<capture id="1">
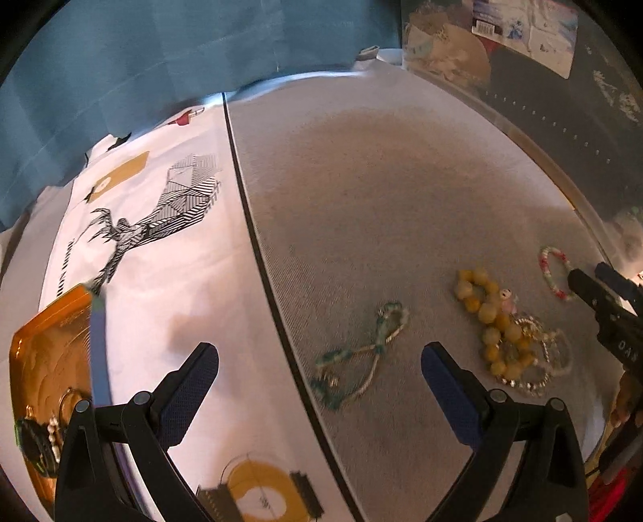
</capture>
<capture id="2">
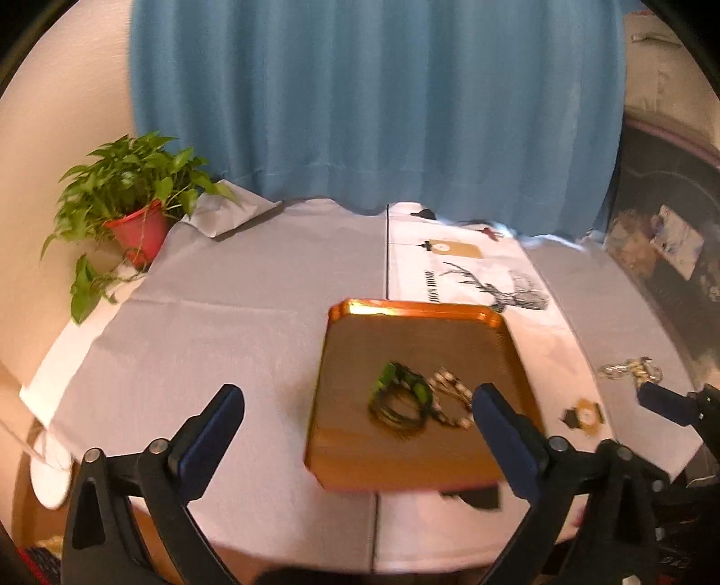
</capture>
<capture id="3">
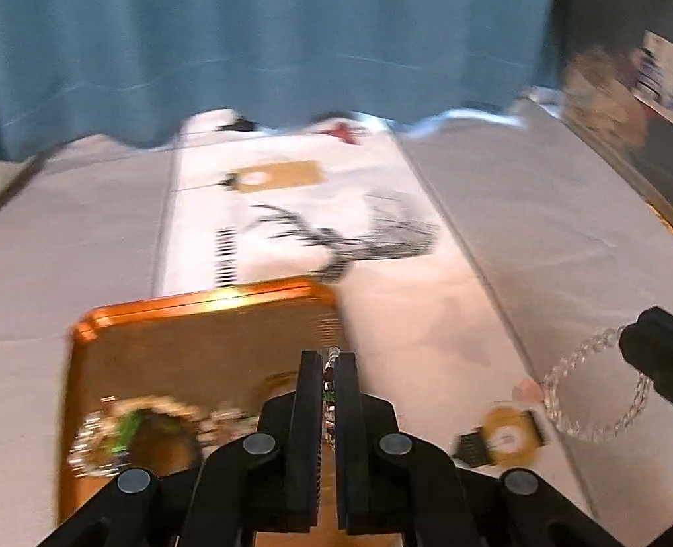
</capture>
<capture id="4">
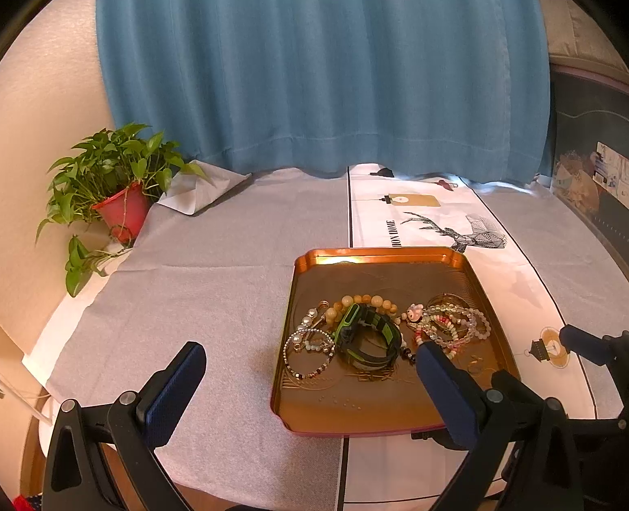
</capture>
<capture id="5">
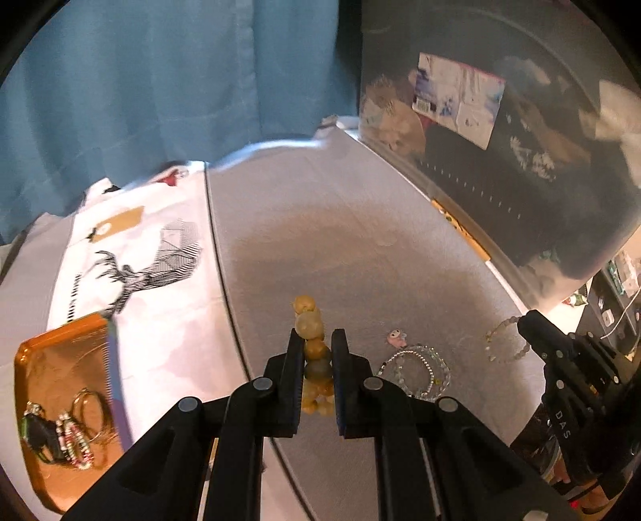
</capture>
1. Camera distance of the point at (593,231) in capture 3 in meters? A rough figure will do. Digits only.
0.45
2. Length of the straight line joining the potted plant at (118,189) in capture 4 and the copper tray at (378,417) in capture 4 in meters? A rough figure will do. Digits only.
0.65
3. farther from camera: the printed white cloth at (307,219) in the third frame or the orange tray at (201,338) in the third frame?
printed white cloth
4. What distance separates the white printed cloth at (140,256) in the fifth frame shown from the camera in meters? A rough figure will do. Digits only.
0.28
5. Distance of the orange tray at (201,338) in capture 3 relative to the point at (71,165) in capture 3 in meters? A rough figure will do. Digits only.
0.45
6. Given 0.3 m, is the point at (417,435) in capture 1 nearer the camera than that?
Yes
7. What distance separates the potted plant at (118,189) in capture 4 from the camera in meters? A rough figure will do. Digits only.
0.44
